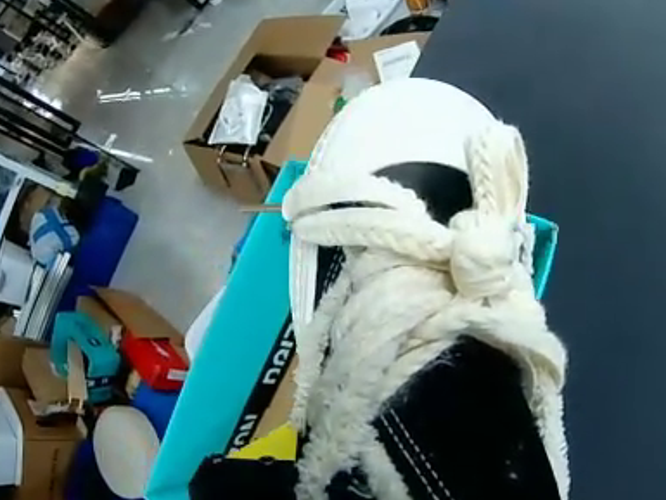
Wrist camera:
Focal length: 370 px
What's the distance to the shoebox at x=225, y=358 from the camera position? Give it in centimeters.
Approximately 29.8 centimeters.
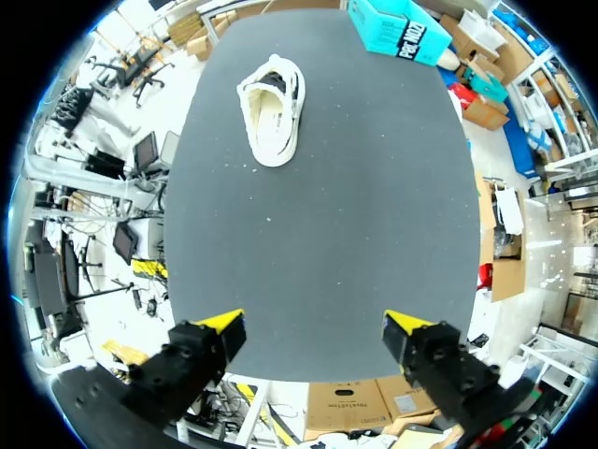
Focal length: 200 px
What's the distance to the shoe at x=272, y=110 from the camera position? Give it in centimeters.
Approximately 30.8 centimeters.
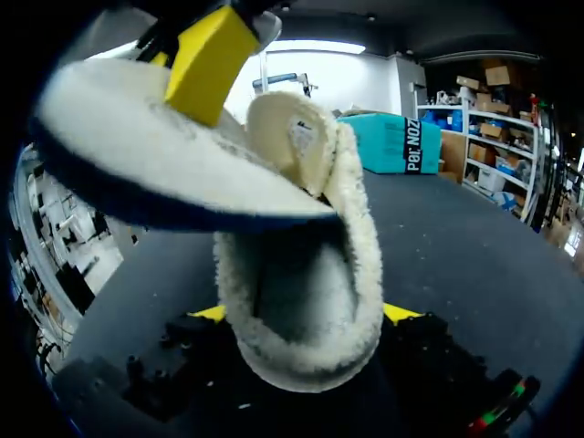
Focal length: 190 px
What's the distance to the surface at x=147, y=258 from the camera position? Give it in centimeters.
Approximately 17.4 centimeters.
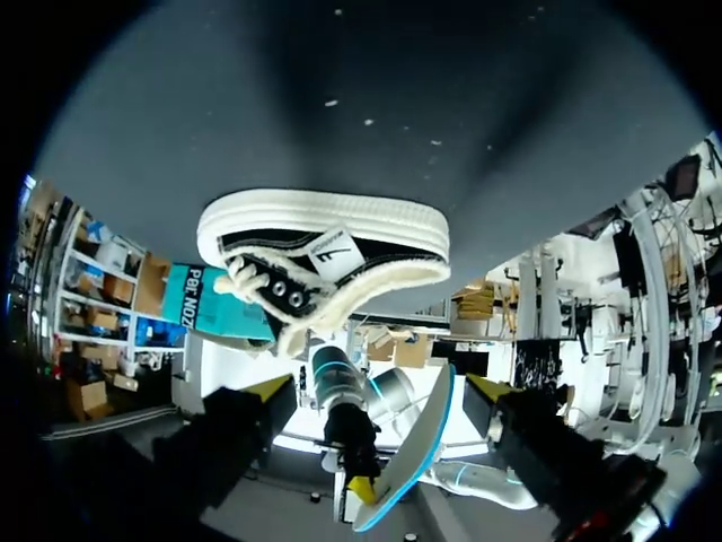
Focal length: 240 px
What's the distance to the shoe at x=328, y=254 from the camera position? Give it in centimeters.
Approximately 17.0 centimeters.
